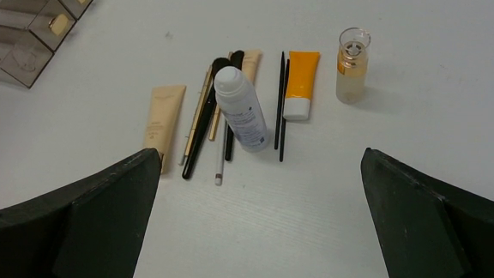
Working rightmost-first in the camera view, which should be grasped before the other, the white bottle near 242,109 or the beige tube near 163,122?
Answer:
The white bottle
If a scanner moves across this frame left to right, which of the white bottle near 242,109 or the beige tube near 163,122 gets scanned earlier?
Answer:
The beige tube
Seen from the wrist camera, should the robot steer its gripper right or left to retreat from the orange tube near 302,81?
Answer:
Left
